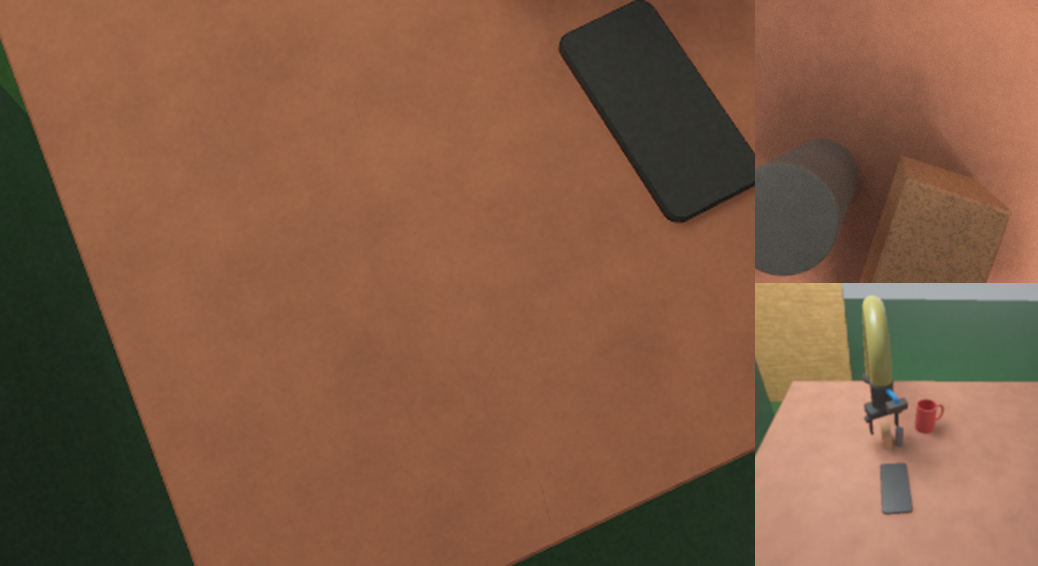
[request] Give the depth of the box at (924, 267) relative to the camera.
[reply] 11.4 centimeters
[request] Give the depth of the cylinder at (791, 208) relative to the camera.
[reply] 9.7 centimeters
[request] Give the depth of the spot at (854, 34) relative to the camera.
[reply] 15.6 centimeters
